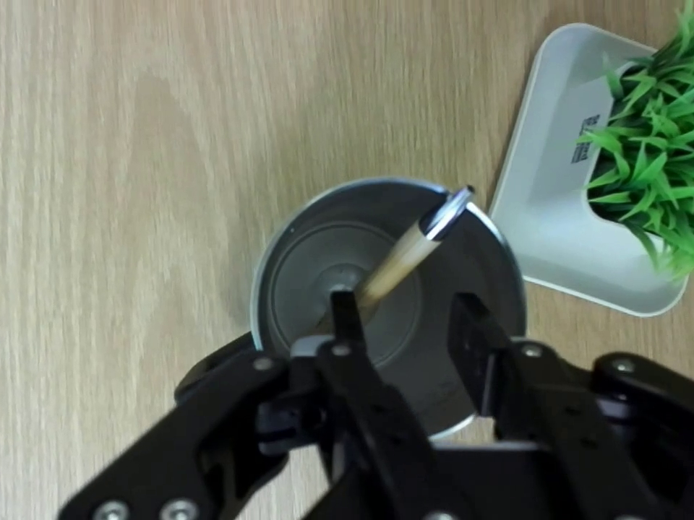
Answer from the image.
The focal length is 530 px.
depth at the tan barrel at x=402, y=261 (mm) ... 183
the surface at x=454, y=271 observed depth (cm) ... 20.6
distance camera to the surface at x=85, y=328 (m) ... 0.249
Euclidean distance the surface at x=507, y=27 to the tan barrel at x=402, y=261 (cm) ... 17.4
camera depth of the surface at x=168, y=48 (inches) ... 10.1
